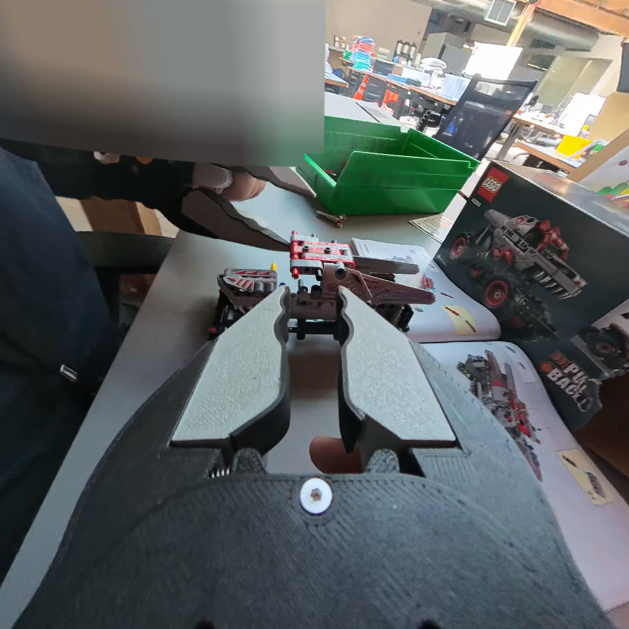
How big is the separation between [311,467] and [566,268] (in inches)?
10.82

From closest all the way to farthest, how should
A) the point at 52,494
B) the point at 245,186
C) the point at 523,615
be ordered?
the point at 523,615 < the point at 52,494 < the point at 245,186

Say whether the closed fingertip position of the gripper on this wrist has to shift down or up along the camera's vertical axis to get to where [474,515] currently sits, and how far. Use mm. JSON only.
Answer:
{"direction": "down", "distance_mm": 50}

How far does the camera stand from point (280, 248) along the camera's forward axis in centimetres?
21.0

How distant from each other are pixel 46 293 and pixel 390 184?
45.1cm

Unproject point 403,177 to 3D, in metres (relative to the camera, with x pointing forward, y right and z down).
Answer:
(0.432, 0.146, -0.224)

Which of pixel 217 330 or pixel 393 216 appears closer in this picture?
pixel 217 330

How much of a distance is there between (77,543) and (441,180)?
0.58 meters

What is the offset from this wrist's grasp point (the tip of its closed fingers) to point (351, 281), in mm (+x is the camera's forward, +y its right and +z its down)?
(30, 26, -9)

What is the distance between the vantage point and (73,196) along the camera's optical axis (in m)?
0.29

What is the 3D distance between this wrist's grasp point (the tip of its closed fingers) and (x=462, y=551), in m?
0.12

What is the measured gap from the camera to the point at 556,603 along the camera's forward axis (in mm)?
38

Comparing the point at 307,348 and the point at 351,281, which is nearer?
the point at 351,281

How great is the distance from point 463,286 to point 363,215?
0.22 metres

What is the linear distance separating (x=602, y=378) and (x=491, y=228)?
181 mm

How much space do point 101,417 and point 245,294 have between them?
125 millimetres

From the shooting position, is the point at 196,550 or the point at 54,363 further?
the point at 54,363

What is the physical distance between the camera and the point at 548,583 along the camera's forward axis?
4.2 centimetres

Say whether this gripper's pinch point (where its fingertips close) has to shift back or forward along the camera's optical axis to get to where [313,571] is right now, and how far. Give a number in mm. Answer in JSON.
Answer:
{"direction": "back", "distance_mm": 112}

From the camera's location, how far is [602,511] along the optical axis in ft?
0.63

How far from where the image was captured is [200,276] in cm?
28.8

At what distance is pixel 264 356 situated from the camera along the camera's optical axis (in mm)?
88

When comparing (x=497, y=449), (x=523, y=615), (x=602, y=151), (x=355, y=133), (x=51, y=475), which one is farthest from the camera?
(x=355, y=133)

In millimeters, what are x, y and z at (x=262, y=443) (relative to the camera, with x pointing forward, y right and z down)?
(71, -14, 35)

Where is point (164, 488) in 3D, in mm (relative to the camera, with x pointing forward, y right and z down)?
(54, -31, 36)

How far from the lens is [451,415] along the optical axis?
70 mm

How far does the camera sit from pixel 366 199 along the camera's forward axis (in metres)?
0.44
